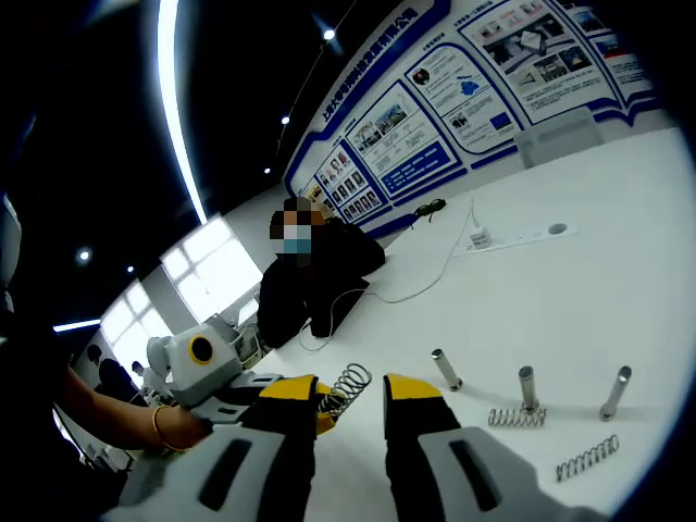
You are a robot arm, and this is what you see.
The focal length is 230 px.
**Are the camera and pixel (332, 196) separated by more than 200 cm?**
Yes.

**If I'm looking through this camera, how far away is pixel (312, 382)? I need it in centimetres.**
About 9.7 cm.

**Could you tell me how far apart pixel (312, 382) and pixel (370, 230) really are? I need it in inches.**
Around 144.1 in.

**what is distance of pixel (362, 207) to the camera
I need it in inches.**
I'd estimate 135.1 in.

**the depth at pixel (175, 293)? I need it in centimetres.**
I'd estimate 360.5 cm.

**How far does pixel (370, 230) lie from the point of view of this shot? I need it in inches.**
144.8 in.

